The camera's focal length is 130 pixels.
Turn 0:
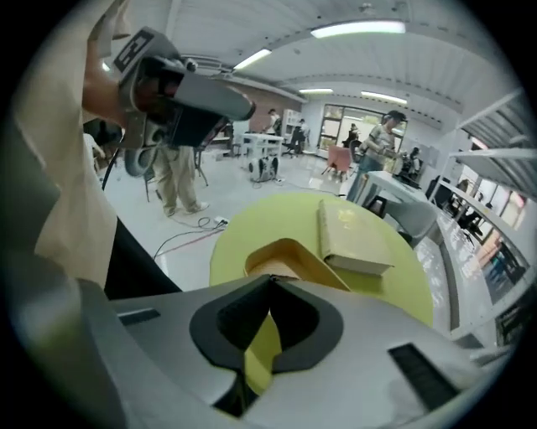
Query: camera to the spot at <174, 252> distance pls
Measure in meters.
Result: about 0.9 m
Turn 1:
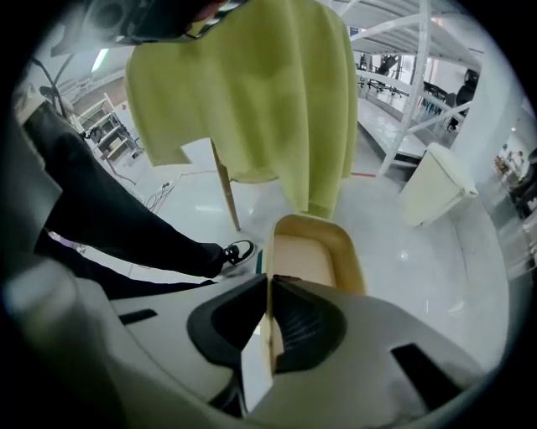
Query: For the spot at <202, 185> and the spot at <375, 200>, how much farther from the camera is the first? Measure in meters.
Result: about 0.3 m
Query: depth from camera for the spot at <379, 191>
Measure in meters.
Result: about 0.6 m
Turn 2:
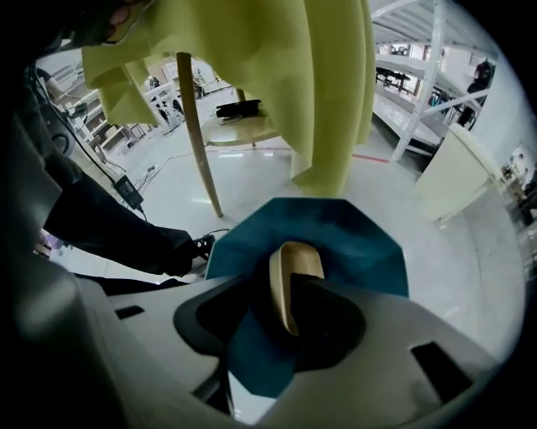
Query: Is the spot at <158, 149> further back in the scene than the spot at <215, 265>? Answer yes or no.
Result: yes
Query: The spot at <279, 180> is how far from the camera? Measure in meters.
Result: about 0.6 m
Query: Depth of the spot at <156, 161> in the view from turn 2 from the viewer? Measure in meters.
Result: about 1.0 m
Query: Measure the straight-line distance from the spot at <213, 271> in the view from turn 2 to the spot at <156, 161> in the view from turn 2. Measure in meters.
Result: about 1.5 m
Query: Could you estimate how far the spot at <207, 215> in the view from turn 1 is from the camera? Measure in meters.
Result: about 0.8 m
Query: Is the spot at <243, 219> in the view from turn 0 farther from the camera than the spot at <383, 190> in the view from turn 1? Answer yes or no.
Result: no
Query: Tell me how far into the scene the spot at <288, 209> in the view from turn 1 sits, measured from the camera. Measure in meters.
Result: about 0.7 m
